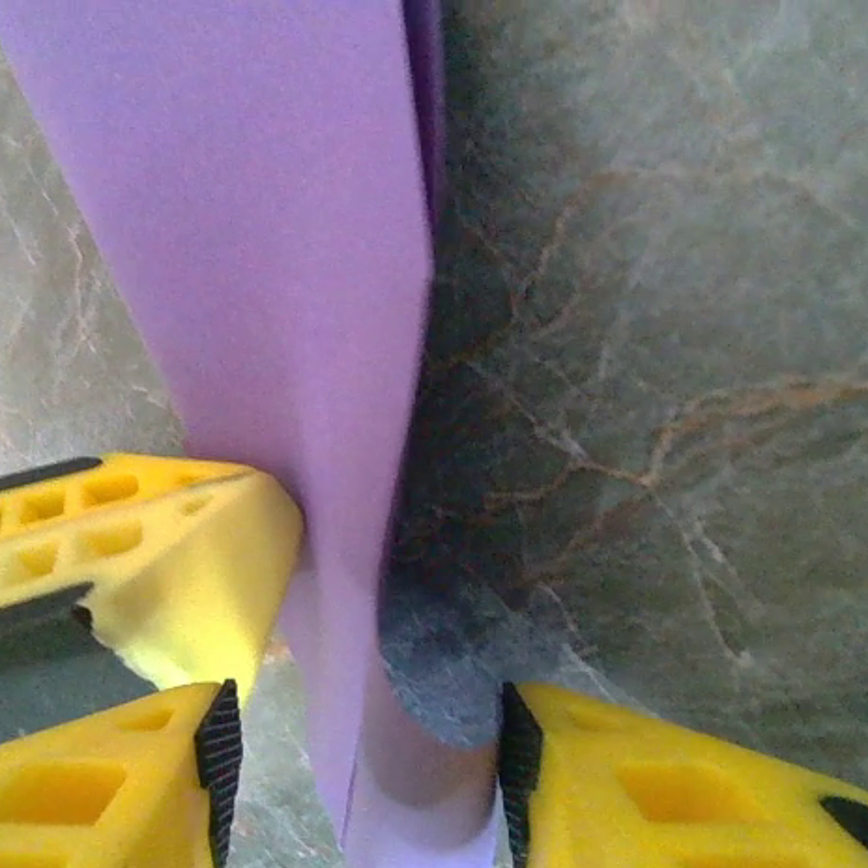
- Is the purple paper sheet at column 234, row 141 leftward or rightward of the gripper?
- Going by the photo, left.
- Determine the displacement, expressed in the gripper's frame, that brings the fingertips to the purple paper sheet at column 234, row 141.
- Move 0.020 m to the left, 0.065 m up and 0.050 m forward.
